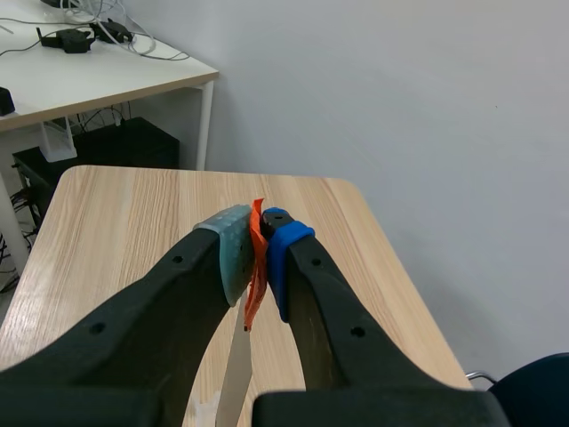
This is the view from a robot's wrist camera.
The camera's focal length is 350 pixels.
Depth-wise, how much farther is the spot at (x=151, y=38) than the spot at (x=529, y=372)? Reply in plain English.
How much farther the spot at (x=151, y=38) is than the spot at (x=529, y=372) from the camera: 25.5 inches.
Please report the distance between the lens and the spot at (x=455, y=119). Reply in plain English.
The spot at (x=455, y=119) has a depth from the camera of 32.0 inches.
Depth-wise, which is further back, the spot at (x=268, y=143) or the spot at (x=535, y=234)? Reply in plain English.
From the camera's viewpoint, the farther of the spot at (x=268, y=143) and the spot at (x=535, y=234) is the spot at (x=268, y=143).
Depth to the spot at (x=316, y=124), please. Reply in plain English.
The spot at (x=316, y=124) sits 40.2 inches from the camera.
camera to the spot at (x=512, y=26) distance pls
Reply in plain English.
The spot at (x=512, y=26) sits 27.0 inches from the camera.
